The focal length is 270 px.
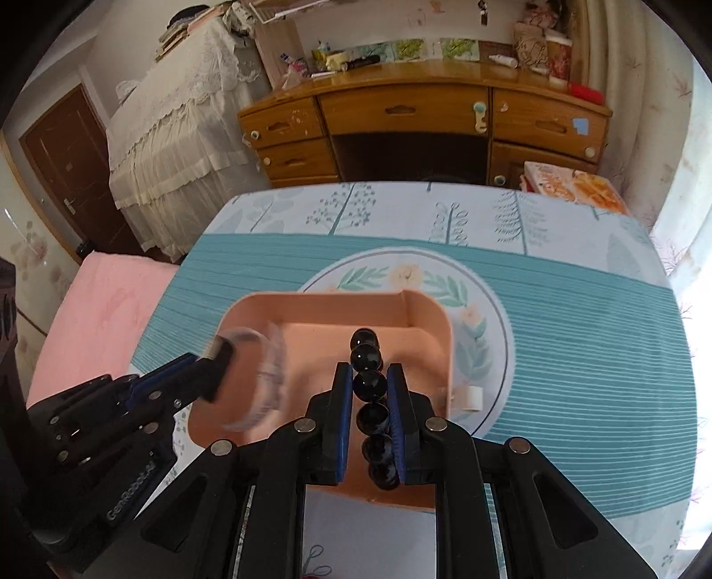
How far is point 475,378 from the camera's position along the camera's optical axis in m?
0.189

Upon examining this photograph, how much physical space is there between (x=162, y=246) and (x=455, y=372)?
2012mm

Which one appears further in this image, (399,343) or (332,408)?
(399,343)

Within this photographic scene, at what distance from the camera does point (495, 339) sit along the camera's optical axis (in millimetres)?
203

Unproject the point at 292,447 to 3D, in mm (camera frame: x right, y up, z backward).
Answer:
(-22, -39, -67)

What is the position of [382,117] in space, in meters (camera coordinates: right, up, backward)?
(0.036, 0.554, -0.679)

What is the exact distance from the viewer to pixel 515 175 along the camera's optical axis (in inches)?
27.27

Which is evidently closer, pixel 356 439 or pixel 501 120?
pixel 356 439

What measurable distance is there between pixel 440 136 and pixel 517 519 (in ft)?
2.940

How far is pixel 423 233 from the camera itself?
11.20 inches

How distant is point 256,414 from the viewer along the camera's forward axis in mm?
194

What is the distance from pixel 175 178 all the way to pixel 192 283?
1.080 meters

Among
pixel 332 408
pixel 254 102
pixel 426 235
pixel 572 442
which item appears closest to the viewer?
pixel 332 408

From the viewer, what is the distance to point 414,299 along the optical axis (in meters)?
0.193

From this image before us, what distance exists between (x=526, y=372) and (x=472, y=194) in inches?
9.00

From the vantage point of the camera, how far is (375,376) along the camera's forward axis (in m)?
0.121

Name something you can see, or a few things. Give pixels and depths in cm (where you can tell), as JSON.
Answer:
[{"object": "tray", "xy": [428, 307], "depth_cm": 18.5}, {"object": "bracelet", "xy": [367, 357]}]

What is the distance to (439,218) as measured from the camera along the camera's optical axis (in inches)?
11.57
